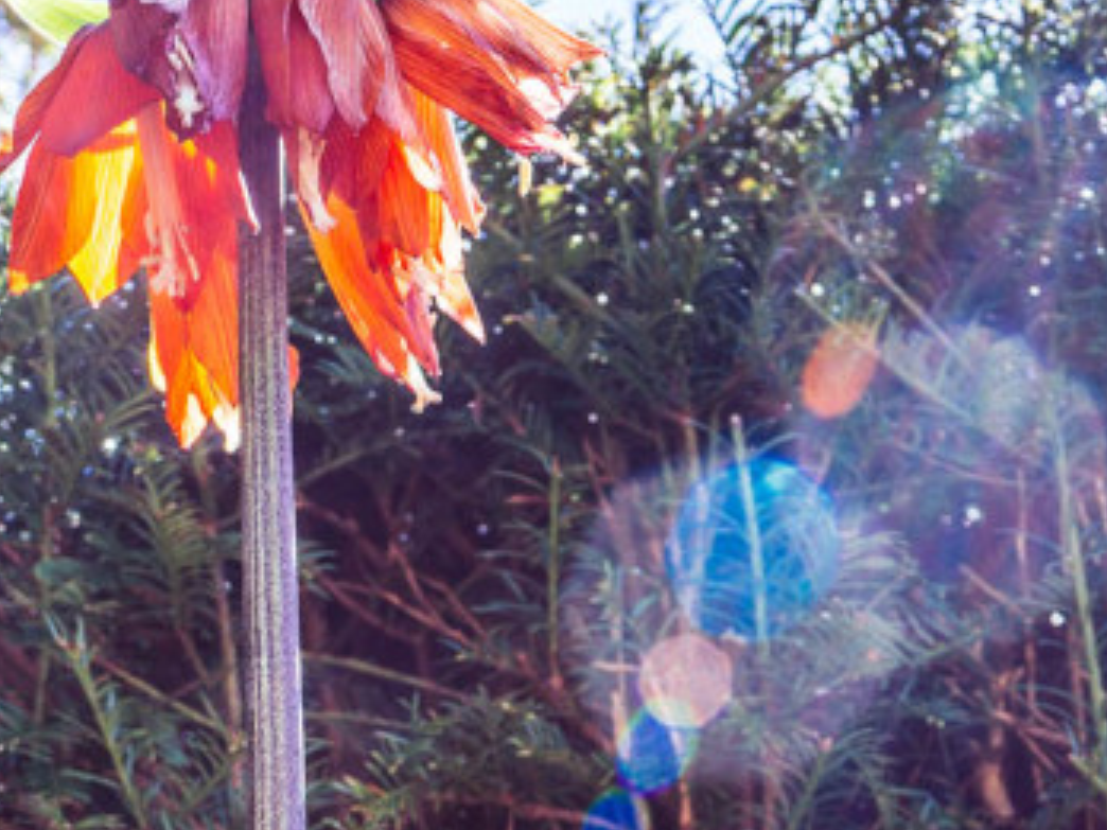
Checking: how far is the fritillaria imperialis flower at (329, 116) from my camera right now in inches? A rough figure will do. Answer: 27 in.
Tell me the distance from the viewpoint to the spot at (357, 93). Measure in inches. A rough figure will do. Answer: 27 in.
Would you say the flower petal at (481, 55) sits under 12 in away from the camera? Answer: Nope.
